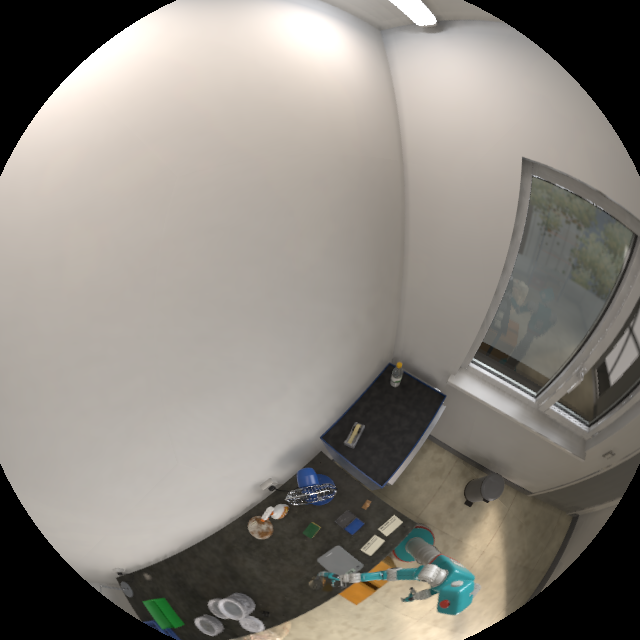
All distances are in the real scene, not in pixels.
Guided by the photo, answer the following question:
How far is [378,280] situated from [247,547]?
171.2 cm

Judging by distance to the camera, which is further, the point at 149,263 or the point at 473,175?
the point at 473,175

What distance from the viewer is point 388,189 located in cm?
63.7

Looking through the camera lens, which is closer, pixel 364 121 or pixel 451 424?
pixel 364 121

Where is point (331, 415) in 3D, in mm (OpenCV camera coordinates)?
(64, 532, 1096)

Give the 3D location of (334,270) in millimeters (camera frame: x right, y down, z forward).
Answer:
(43, -147, 617)

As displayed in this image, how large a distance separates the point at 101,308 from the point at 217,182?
303mm

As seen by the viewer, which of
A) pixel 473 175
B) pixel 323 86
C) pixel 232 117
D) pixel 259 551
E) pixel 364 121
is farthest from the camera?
pixel 259 551

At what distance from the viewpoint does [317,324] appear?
2.185ft

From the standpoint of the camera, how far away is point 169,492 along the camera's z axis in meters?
0.449

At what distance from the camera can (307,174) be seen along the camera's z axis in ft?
1.338

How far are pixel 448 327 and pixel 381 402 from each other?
59.1 centimetres

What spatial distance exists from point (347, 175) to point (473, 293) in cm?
70.1

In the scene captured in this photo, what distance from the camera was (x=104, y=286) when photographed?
21.6 centimetres

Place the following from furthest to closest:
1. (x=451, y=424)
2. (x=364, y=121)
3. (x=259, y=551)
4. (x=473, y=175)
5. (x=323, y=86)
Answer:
1. (x=451, y=424)
2. (x=259, y=551)
3. (x=473, y=175)
4. (x=364, y=121)
5. (x=323, y=86)

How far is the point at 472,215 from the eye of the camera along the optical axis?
1.860ft

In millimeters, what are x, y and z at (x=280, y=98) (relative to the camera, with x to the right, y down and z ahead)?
(-83, -463, 261)

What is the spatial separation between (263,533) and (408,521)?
85.4 centimetres

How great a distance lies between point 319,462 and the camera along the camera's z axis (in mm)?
1130

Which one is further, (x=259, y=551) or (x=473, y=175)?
(x=259, y=551)

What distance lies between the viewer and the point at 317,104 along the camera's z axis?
0.316 m

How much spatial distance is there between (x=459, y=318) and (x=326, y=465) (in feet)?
3.746

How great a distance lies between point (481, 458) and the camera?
1.207 m
